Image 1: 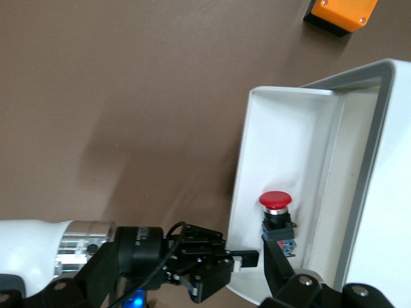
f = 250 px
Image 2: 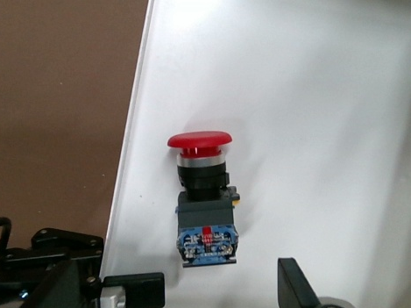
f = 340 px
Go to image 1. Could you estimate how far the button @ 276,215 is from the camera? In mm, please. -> 295
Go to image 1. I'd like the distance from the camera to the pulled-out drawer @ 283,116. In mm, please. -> 279
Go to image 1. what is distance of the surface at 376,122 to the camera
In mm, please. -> 178
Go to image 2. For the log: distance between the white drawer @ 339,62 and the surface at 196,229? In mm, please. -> 145
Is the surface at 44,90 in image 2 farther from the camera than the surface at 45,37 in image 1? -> No
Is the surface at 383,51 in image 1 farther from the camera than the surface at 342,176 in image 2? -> Yes
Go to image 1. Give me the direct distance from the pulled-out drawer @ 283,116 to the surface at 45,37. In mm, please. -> 420
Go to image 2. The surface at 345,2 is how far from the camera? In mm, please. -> 225
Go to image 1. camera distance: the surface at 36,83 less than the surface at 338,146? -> No
